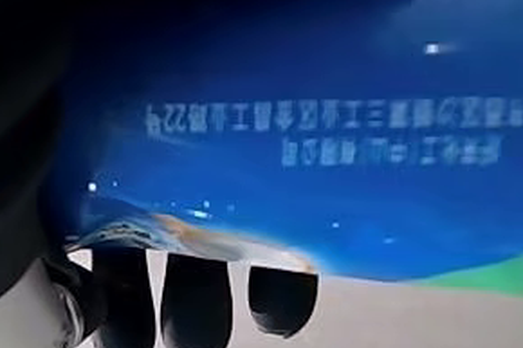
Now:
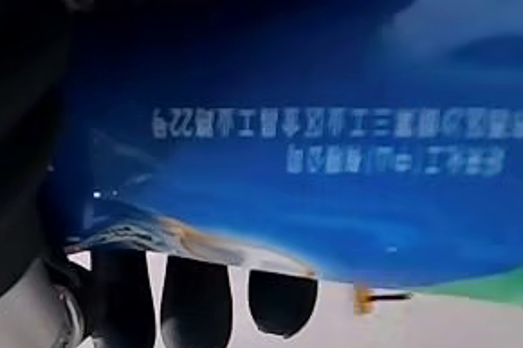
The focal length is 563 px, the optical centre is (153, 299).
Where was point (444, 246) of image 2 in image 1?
on the gripper
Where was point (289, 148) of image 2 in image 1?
moved
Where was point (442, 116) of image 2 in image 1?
moved
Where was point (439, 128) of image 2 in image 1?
moved
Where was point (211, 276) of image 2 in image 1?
on the gripper
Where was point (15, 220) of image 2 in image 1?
on the gripper
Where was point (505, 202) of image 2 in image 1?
on the gripper
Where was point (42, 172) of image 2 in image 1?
on the gripper
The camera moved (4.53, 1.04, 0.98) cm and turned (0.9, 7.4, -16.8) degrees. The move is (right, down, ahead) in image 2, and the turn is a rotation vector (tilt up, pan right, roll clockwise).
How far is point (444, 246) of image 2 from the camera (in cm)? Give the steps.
Match in image 1: it moves with the camera, so can't triangulate
Depth by eye ≈ 8.2 cm
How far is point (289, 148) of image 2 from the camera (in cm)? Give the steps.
Match in image 1: it moved, so can't triangulate
Depth by eye ≈ 8.4 cm
